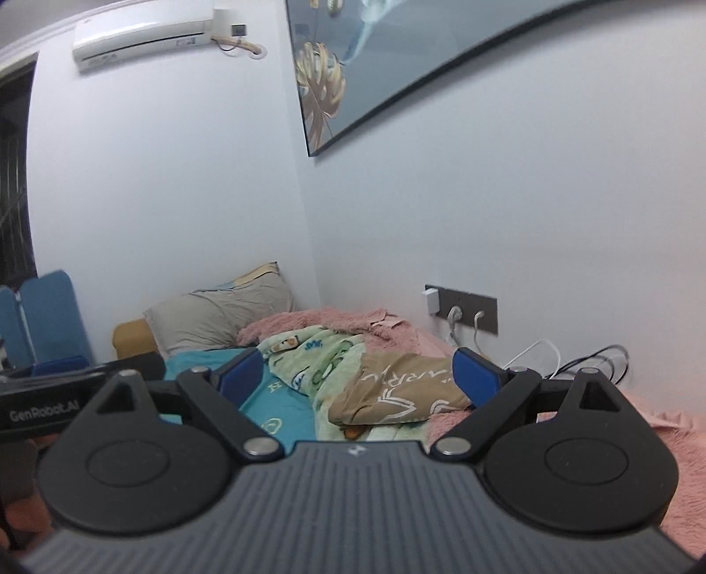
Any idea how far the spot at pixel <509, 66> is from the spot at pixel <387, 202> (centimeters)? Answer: About 56.5 cm.
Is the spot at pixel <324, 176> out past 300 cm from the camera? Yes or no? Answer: No.
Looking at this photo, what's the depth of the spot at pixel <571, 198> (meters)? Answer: 0.458 m.
